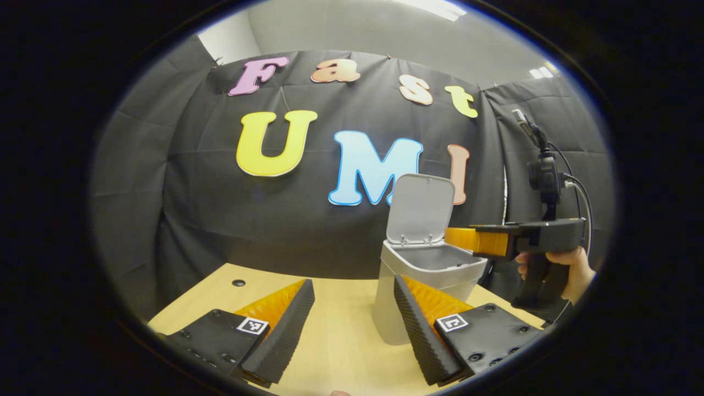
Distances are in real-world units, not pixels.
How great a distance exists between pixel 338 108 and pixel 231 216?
74.0 cm

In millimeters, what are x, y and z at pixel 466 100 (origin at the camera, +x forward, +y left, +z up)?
(797, -783, 776)

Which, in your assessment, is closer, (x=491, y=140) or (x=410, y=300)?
(x=410, y=300)

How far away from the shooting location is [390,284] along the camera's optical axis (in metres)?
0.359

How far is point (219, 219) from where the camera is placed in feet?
2.119

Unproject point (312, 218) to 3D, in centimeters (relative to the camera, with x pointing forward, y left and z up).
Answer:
(71.2, 15.3, -7.6)

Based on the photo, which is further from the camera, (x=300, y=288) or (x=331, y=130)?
(x=331, y=130)

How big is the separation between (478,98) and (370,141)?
103.9cm

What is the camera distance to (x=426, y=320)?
69mm

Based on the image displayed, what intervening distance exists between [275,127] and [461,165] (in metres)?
0.933

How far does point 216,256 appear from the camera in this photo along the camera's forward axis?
2.134 ft

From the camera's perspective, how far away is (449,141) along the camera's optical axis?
77.5cm

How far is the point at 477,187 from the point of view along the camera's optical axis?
79.1 cm

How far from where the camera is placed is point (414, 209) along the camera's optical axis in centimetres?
47.7

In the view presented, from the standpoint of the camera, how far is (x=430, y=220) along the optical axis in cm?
49.4

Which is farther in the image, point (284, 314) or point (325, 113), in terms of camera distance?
point (325, 113)

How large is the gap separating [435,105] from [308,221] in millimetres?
963

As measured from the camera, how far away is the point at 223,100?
1.946 feet

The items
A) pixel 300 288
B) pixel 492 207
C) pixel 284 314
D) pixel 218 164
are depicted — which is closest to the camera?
pixel 284 314

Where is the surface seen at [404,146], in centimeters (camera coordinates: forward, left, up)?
(72.8, -24.6, 28.8)

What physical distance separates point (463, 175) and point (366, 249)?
2.154 ft

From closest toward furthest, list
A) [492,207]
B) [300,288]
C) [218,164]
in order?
[300,288], [218,164], [492,207]

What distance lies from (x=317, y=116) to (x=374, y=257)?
0.761m
